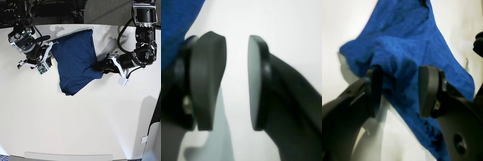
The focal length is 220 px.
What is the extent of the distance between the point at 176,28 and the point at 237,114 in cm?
7.4

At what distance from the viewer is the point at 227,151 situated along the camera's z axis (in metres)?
0.164

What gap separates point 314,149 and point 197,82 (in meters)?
0.047

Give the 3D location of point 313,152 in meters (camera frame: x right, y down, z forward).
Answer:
(0.020, 0.020, 0.064)

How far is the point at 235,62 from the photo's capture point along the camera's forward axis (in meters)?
0.165

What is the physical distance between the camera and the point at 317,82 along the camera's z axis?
0.178 meters

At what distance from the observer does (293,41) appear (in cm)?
17.4

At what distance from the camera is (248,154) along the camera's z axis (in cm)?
16.8

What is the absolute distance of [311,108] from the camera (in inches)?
2.69

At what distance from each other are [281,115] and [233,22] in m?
0.102

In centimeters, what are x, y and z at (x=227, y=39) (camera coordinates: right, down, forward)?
(-1.1, -3.1, 16.4)

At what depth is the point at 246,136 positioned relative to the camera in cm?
16.7

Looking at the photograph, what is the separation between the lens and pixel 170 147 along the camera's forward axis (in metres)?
0.083

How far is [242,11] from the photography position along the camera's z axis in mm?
166

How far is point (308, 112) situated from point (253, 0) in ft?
0.406

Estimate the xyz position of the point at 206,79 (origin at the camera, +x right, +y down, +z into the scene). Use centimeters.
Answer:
(-1.3, -0.1, 8.6)
